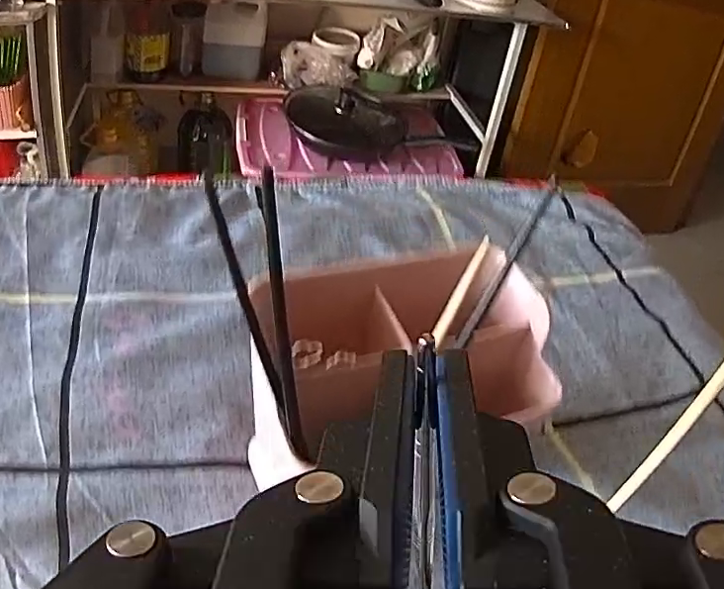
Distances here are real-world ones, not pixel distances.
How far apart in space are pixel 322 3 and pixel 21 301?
89.4 cm

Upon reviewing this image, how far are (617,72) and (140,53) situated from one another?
1254mm

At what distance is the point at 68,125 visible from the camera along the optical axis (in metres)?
1.202

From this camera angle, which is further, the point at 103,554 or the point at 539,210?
the point at 539,210

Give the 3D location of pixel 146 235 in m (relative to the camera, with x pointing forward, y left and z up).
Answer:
(0.509, 0.189, 0.047)

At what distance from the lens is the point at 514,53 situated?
1.256 meters

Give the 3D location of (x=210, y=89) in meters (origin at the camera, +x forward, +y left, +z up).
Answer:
(1.454, 0.396, 0.507)

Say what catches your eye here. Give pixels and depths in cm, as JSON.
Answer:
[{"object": "pink utensil caddy", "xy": [515, 338], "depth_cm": 32.5}]

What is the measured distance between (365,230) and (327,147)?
0.821 m

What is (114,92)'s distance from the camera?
1.434 meters

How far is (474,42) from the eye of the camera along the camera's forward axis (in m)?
1.520

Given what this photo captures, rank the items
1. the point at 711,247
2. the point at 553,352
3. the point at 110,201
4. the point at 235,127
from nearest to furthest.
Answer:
the point at 553,352 → the point at 110,201 → the point at 235,127 → the point at 711,247

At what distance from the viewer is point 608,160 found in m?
1.668

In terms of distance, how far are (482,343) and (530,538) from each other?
0.243 meters

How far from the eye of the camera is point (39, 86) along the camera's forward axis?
1.065m

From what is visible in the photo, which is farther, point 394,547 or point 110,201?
point 110,201

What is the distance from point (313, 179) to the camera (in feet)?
2.003

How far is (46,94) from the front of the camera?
3.574 ft
